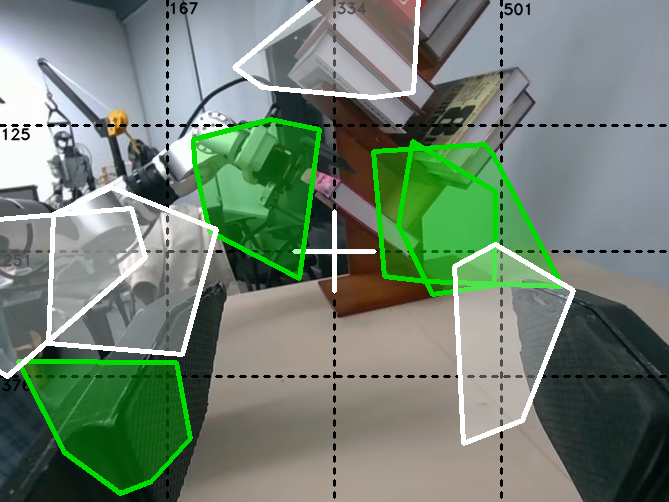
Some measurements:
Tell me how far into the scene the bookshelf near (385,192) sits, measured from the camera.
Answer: 80.6 cm
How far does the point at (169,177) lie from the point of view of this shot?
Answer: 54.2 cm
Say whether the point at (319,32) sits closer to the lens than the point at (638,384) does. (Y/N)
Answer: N
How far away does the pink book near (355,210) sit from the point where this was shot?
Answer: 57.5 cm
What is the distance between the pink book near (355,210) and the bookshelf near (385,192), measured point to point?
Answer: 24.8 cm
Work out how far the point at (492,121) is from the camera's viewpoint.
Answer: 58.1 cm
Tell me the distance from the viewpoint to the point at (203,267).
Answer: 163.9 cm
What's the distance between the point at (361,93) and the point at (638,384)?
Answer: 53.4 cm
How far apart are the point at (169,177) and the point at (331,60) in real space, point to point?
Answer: 25.9 cm
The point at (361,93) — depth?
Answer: 54.4 cm
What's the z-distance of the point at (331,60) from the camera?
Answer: 52.9 cm
